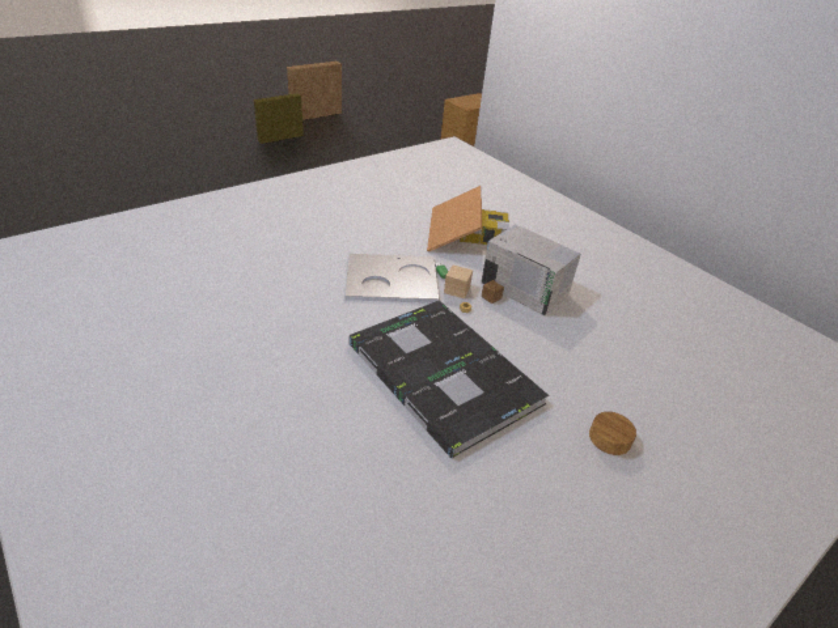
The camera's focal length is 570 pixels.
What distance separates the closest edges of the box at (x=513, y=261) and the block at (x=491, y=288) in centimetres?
~0.8cm
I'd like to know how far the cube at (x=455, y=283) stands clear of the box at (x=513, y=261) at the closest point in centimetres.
~2.4cm
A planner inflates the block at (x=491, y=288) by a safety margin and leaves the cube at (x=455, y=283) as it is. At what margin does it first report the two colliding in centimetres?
~2.2cm
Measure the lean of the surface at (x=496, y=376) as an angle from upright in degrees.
~90 degrees
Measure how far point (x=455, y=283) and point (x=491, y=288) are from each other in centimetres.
~5.7cm
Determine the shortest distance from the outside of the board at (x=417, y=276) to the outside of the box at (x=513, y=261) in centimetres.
~7.4cm
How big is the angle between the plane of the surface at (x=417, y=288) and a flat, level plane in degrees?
~3 degrees
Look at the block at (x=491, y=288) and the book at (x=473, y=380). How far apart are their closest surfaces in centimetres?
~7.8cm
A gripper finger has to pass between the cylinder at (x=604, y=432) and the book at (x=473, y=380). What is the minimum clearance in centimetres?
~6.1cm
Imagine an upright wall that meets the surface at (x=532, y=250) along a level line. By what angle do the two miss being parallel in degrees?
~90 degrees
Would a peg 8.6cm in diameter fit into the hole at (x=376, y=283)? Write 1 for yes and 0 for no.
0
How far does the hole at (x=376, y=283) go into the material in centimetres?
~0.6cm
